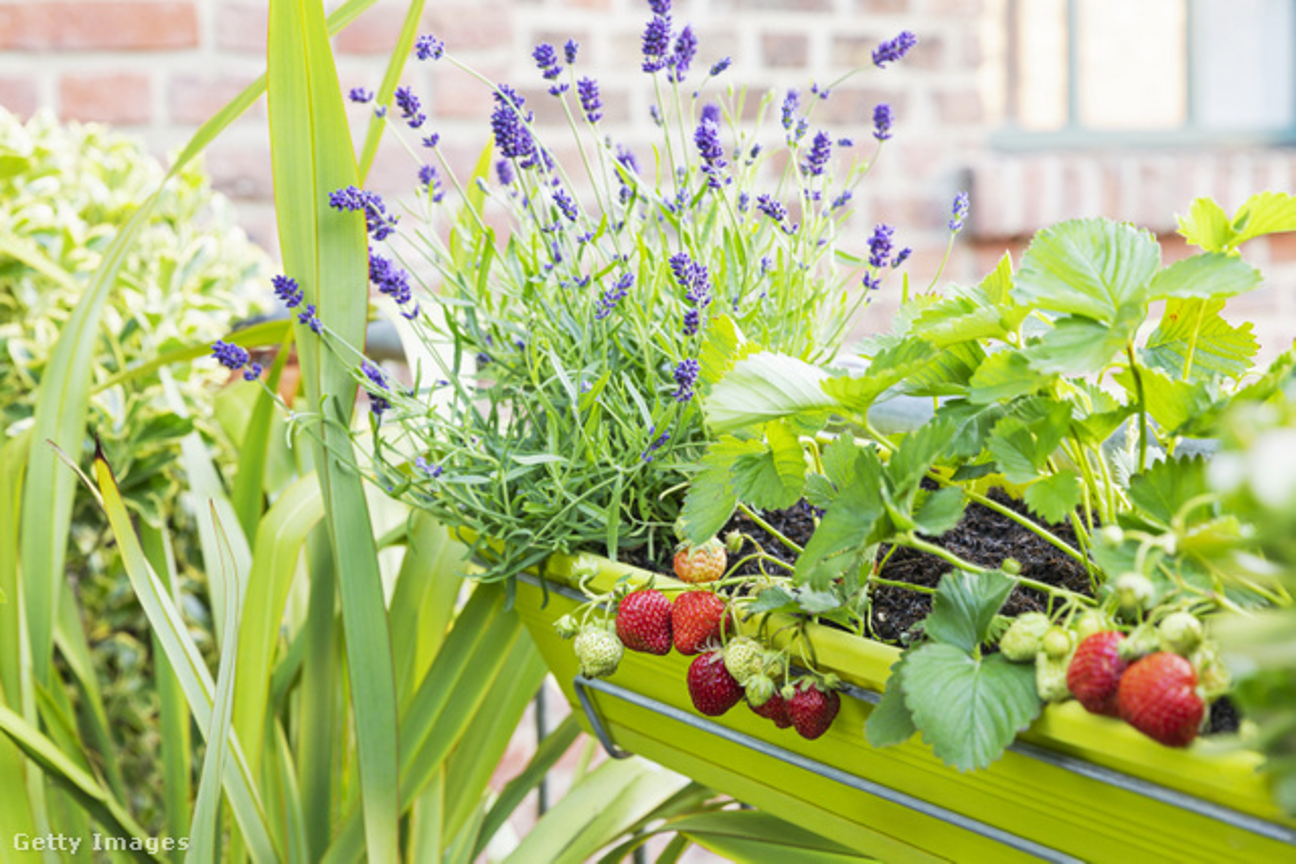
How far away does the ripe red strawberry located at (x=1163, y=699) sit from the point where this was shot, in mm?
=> Estimated at 592 millimeters.
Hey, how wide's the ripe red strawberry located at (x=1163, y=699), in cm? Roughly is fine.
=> 3 centimeters wide.
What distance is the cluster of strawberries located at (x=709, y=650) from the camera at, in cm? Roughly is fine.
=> Depth: 75 centimeters.
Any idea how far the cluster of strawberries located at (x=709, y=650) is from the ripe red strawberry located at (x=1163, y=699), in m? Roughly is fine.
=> It's about 0.22 meters.
